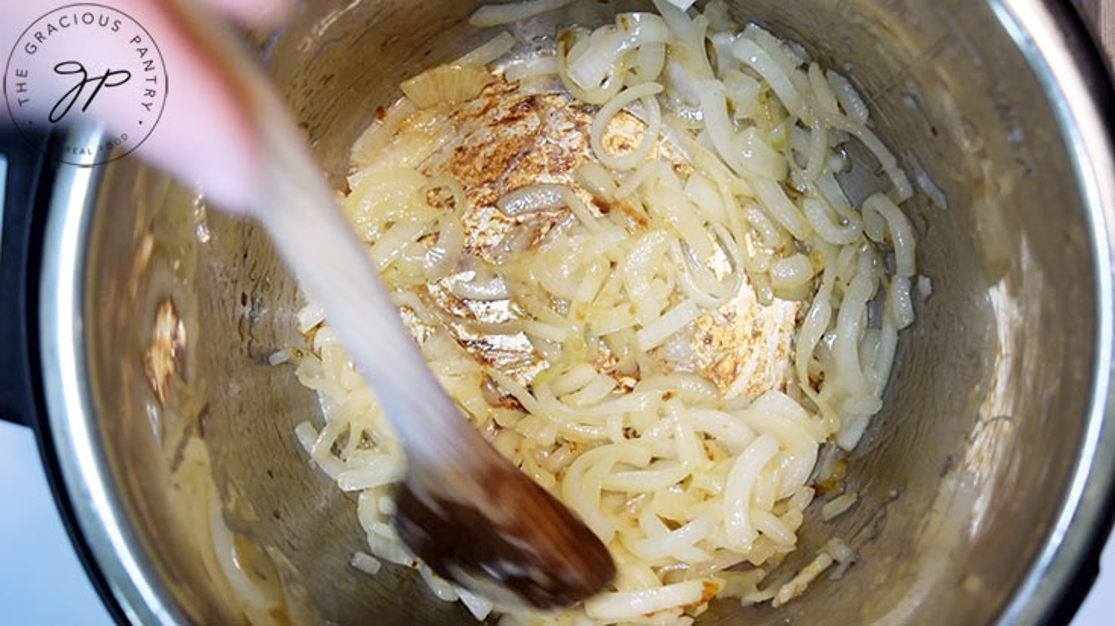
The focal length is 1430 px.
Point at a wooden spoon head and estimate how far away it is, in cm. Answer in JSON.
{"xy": [502, 537], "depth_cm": 41.8}
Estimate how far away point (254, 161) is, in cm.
39.9
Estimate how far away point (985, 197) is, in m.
0.414
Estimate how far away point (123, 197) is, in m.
0.377
